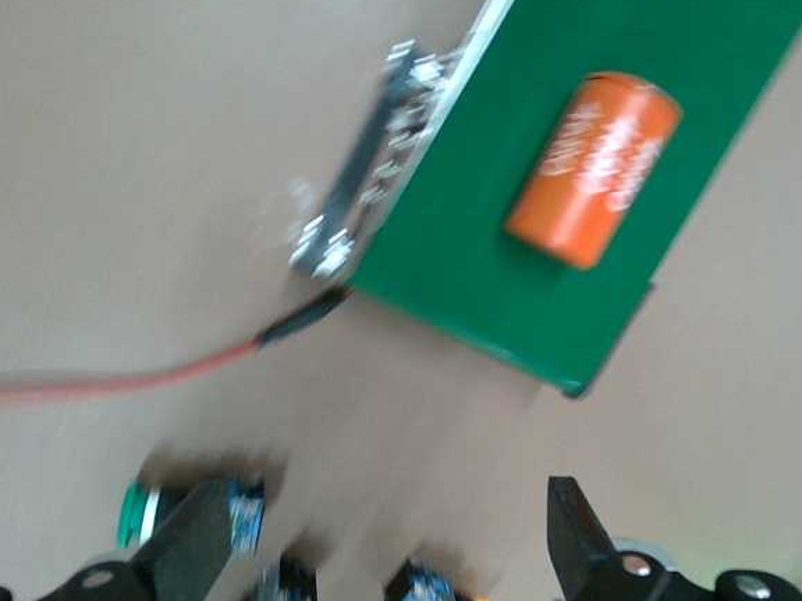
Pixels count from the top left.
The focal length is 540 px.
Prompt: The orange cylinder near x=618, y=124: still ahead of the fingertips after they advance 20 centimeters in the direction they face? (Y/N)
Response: N

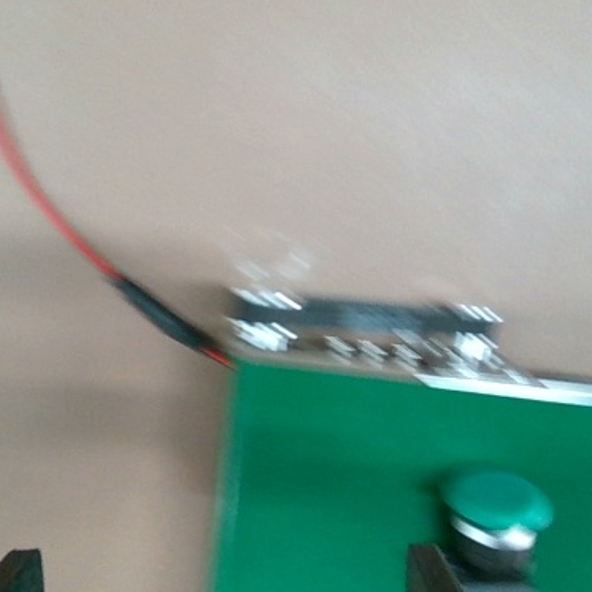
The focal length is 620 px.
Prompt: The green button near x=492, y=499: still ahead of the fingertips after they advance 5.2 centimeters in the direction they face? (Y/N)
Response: Y

